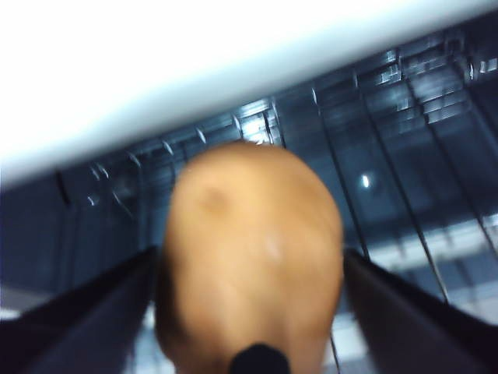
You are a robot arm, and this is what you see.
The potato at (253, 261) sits 4 centimetres from the gripper's fingertips.
